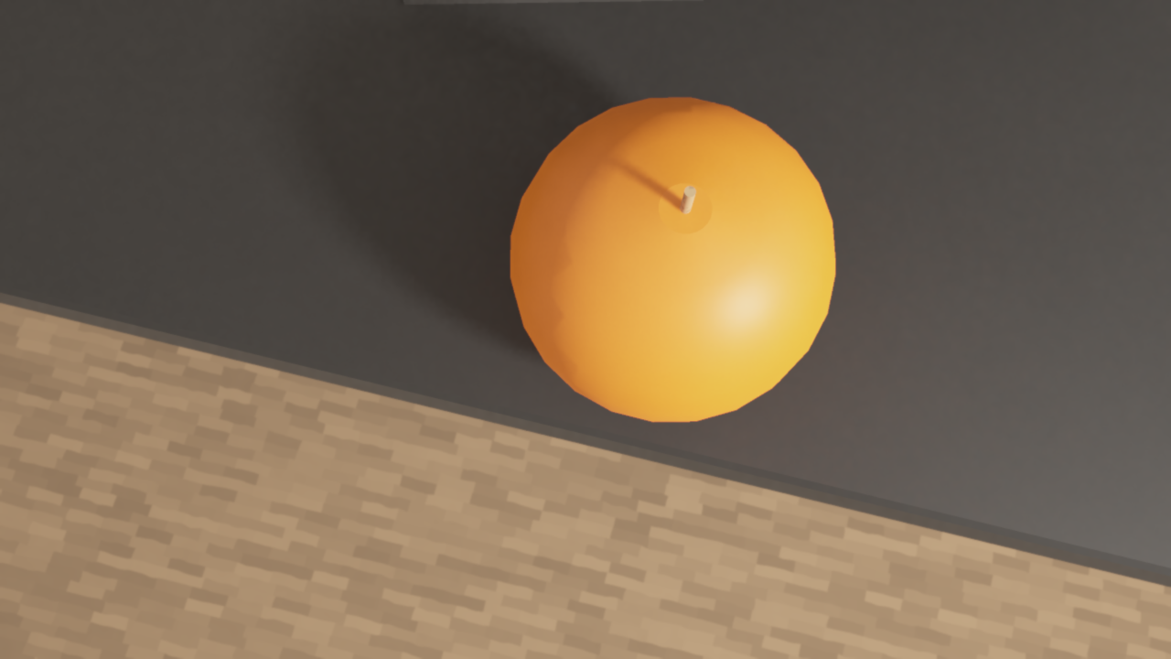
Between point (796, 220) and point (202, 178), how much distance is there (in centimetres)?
18.6

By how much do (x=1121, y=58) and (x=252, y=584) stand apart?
3.688 ft

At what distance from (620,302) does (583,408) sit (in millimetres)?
73

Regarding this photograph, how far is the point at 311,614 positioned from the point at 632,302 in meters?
1.082

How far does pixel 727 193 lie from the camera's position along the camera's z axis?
22.1cm

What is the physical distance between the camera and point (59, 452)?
1230 mm

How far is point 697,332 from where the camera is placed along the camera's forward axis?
22.0 cm

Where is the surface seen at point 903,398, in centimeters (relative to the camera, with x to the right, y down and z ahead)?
(9.3, 2.0, 28.8)

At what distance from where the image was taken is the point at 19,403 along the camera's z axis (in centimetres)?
124.5

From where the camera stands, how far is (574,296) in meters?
0.225

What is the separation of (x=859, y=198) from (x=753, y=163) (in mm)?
89

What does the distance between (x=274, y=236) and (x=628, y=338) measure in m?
0.133

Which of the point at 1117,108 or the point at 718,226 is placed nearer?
the point at 718,226

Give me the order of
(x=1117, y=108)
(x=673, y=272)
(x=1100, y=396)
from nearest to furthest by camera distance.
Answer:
(x=673, y=272)
(x=1100, y=396)
(x=1117, y=108)

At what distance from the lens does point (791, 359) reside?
0.785 ft

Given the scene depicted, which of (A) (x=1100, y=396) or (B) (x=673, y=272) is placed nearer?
(B) (x=673, y=272)

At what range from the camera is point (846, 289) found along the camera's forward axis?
29.5 cm

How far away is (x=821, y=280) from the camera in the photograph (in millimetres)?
233

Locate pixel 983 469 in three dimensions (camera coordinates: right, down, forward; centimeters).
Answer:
(11.5, 4.0, 28.3)

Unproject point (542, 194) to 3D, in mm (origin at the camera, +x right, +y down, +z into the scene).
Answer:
(-10, -32, 235)

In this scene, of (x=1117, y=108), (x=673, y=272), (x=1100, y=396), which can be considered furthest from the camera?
(x=1117, y=108)

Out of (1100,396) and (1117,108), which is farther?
(1117,108)

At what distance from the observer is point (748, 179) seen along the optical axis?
0.732ft
